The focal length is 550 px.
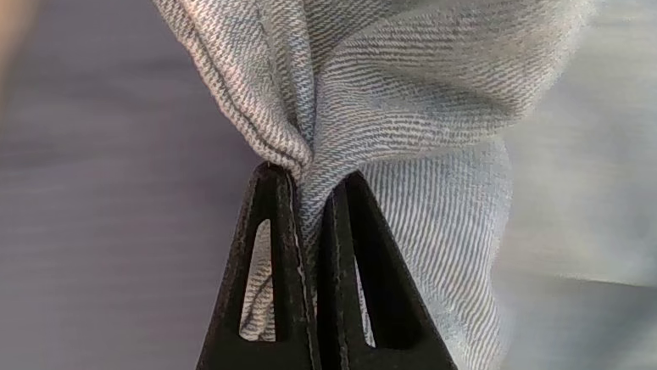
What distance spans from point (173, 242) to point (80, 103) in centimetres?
5.9

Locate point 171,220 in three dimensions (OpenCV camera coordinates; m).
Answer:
(-0.058, 0.013, 0.196)

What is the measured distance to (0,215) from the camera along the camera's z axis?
0.614 feet

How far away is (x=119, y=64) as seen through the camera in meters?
0.183

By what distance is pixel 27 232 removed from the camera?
0.190 meters

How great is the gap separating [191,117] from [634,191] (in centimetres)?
15.6

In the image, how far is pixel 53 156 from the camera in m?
0.186

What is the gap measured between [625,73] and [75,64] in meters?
0.186

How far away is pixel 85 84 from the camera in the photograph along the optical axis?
182mm

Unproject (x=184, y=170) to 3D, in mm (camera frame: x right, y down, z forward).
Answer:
(-52, -5, 194)

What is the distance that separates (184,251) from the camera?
20.0 centimetres

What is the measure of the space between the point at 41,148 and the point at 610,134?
19.8cm

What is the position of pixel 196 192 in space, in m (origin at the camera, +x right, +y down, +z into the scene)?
(-0.049, 0.003, 0.196)

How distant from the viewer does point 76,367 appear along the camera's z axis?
204mm

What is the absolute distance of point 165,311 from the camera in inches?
8.01

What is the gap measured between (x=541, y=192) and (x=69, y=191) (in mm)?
167

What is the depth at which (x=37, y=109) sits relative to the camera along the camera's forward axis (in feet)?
0.596

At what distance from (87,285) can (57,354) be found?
1.29 inches
